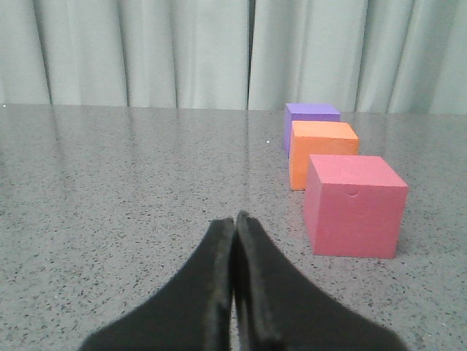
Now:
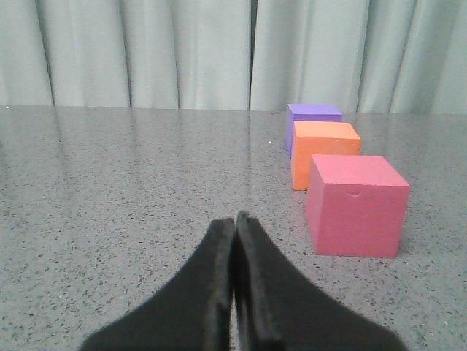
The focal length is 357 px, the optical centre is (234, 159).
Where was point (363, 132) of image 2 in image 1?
[361, 132]
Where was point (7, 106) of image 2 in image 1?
[4, 104]
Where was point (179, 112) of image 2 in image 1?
[177, 111]
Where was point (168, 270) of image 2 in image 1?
[165, 271]
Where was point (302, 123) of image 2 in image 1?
[300, 123]
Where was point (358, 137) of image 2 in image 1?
[356, 137]
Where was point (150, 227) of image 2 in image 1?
[147, 226]
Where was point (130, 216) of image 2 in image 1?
[127, 216]
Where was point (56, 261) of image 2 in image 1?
[52, 261]
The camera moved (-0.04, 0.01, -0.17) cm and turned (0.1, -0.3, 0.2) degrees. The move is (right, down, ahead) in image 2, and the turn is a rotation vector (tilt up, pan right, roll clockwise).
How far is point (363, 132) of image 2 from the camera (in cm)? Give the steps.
Match in image 1: (361, 132)
Lens distortion: small
Without the rotation = (361, 132) rotated by (-0.1, 0.3, -0.2) degrees = (363, 132)
Disparity in x = 363 - 363 = 0 px, too small to triangulate
Estimated depth ≈ 59.3 cm
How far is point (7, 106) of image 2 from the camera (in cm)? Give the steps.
Match in image 1: (4, 104)
Lens distortion: small
Without the rotation = (4, 104) rotated by (-0.1, 0.3, -0.2) degrees = (7, 106)
Disparity in x = 7 - 7 = 0 px, too small to triangulate
Estimated depth ≈ 73.1 cm
